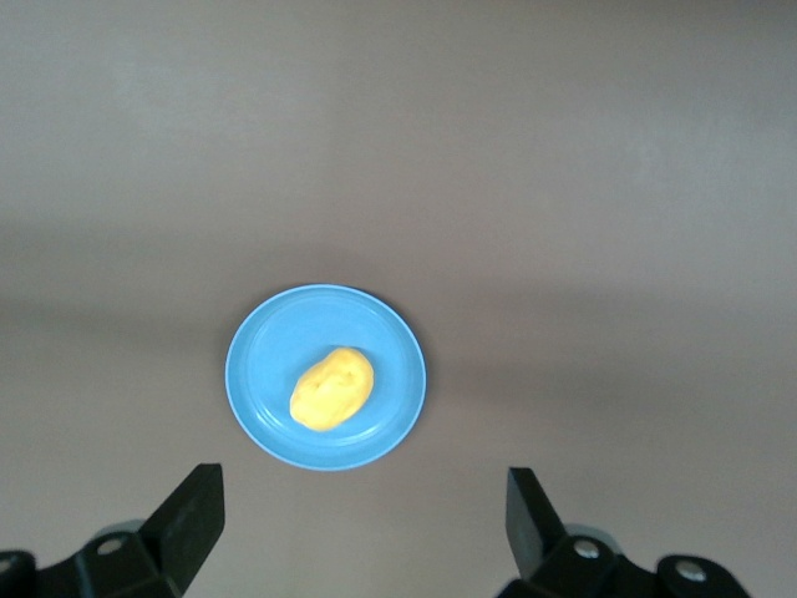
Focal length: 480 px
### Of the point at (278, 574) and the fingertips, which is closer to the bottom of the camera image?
The point at (278, 574)

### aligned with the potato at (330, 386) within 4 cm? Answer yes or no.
No

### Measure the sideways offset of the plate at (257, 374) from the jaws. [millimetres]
134 to the left

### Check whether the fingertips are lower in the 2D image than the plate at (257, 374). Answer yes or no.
Yes

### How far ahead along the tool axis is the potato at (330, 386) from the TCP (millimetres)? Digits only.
286

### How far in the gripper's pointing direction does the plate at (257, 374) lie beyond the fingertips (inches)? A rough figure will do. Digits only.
13

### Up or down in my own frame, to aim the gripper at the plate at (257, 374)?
down

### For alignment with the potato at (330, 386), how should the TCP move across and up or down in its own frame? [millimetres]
53 to the left, then 54 down

